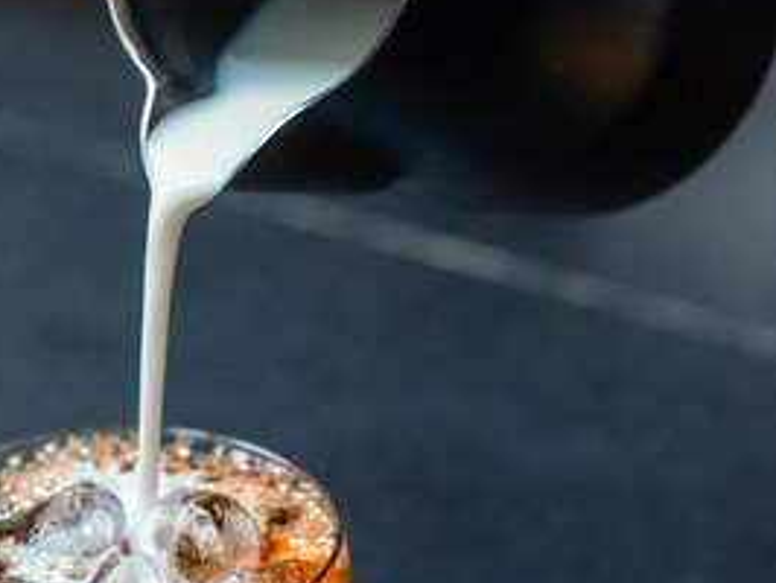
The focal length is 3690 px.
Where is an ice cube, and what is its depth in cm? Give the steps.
Location: (205, 537)
Edges: (153, 520), (258, 552)
Span in the image = √((258 − 153)² + (552 − 520)²) = 110 px
True span ≈ 1.9 cm
Depth = focal length × true span ÷ span in the image = 3690 × 1.9 ÷ 110 = 63.7 cm
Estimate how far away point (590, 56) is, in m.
0.68
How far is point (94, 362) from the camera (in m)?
0.94
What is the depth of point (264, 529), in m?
0.66
